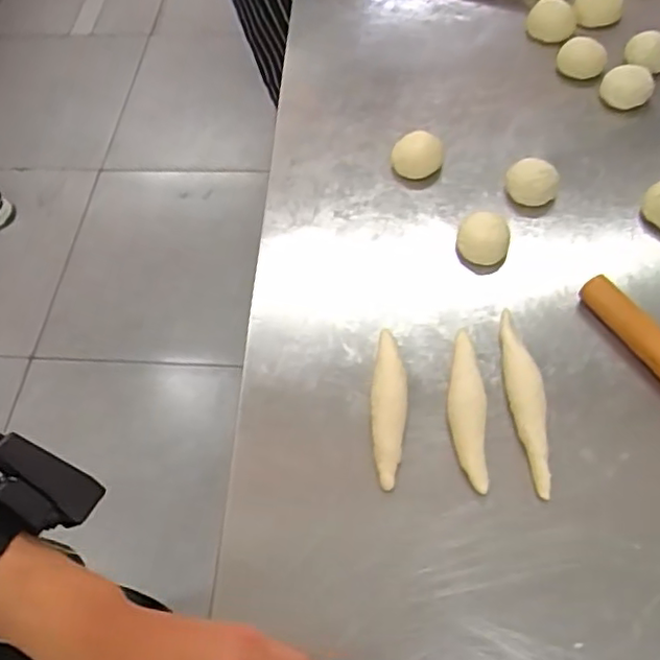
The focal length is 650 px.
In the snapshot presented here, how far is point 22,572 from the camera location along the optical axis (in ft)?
1.20

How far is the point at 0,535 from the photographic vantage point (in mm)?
367

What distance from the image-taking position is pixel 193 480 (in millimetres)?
1322

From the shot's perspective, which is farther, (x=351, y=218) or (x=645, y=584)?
(x=351, y=218)

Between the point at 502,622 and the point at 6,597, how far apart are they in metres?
0.31

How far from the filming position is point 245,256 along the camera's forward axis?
1.67 metres

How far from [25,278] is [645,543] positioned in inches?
67.07

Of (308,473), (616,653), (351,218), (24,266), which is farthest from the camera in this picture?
(24,266)

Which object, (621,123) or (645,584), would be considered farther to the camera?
(621,123)

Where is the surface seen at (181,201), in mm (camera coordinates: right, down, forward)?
(-418, -362, 1839)

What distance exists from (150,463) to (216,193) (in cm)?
80.4

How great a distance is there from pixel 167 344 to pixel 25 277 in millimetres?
485

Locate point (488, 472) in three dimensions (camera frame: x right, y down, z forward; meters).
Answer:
(0.120, 0.108, 0.489)

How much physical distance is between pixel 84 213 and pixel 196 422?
2.557 feet

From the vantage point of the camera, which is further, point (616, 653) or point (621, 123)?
point (621, 123)

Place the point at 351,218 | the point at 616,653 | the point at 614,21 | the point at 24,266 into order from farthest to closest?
the point at 24,266 > the point at 614,21 > the point at 351,218 > the point at 616,653

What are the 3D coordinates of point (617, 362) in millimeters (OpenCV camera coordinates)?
(235, 27, 525)

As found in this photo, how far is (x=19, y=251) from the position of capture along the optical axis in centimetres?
178.5

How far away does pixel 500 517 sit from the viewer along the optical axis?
0.47 m

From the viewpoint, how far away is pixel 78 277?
174.1 cm

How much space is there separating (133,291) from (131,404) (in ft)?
1.29

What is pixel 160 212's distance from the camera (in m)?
1.85

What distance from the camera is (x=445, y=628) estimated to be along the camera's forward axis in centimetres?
43.4
